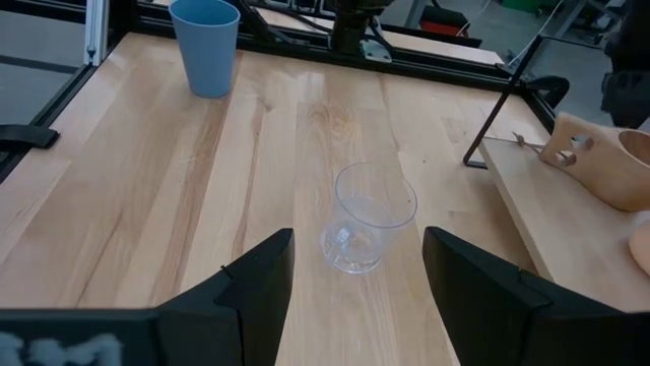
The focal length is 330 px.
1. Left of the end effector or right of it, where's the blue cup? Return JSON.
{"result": "left"}
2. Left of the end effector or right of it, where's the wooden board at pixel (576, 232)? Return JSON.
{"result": "right"}
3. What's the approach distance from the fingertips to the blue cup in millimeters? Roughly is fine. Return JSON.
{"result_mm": 373}
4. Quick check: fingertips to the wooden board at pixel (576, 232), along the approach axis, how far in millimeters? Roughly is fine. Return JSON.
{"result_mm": 213}
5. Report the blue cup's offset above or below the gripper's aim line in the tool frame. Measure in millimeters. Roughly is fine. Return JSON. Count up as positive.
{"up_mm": 113}
